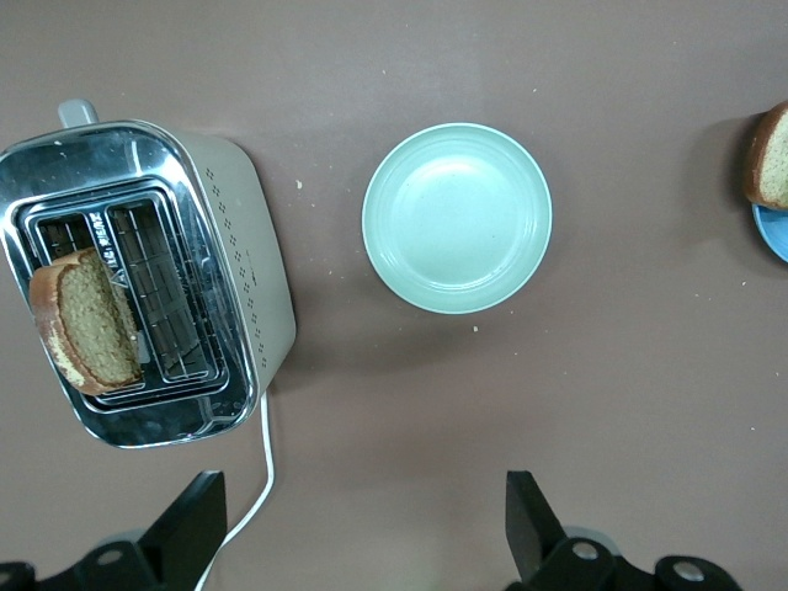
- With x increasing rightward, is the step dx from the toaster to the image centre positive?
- yes
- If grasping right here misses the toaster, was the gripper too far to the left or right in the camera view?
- right
